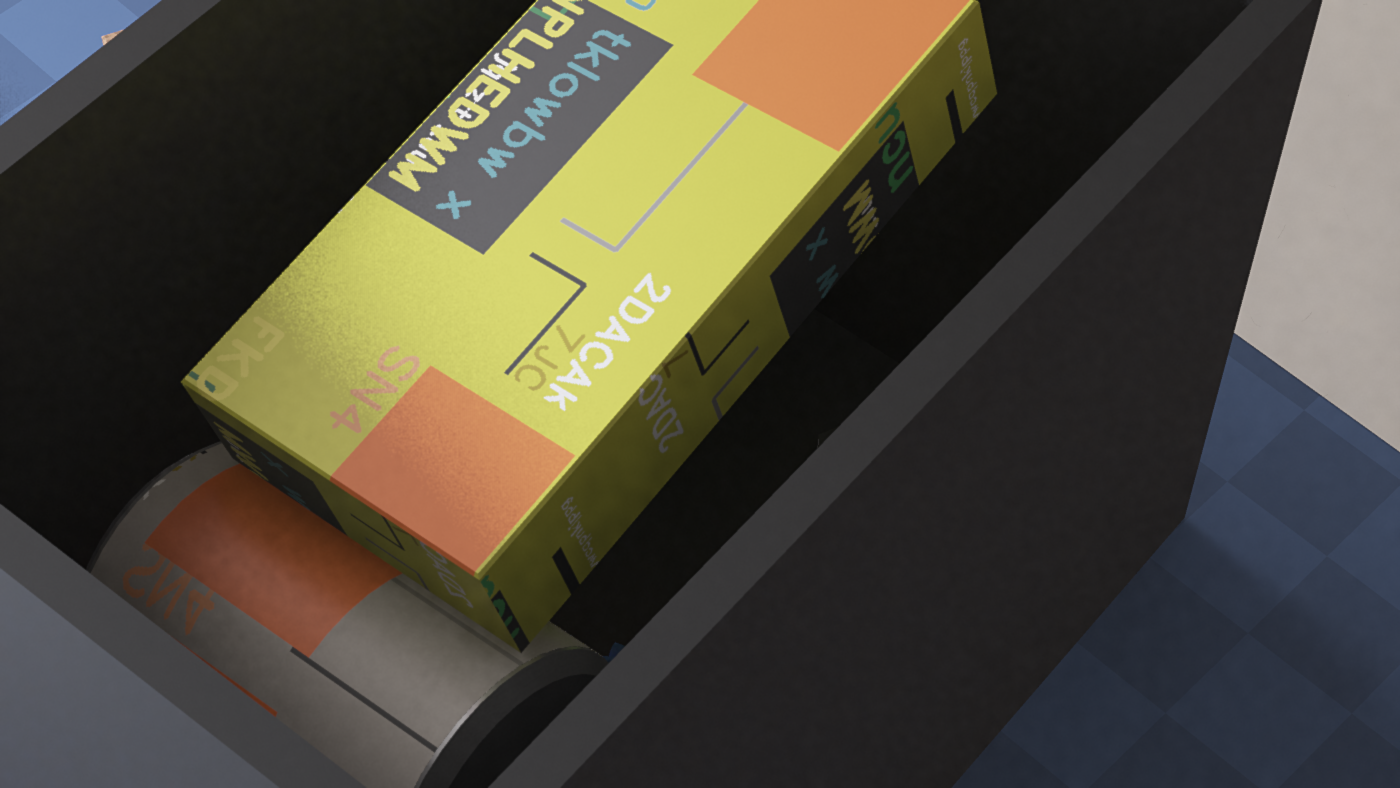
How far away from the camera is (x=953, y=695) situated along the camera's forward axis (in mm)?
728

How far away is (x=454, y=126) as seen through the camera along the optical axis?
650 millimetres

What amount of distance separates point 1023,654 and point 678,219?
0.655 ft

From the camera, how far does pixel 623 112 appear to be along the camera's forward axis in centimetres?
64.2

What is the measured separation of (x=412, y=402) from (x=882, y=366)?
0.274 meters

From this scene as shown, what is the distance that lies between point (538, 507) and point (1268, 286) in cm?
116.2

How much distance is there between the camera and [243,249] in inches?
28.05

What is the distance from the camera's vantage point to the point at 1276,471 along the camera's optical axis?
0.843 metres

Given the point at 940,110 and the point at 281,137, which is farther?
the point at 281,137

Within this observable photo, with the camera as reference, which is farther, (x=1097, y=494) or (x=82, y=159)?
(x=1097, y=494)

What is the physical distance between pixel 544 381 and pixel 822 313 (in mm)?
273

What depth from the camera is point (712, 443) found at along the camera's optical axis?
2.765 ft

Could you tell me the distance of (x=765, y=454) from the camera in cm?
84.1

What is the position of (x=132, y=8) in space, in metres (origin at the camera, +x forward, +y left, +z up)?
(0.947, 0.187, 0.127)

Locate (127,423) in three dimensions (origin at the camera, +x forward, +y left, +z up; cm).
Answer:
(71.2, 14.2, -0.7)

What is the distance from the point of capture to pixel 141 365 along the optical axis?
2.308 feet

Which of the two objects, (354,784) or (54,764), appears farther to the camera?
(54,764)
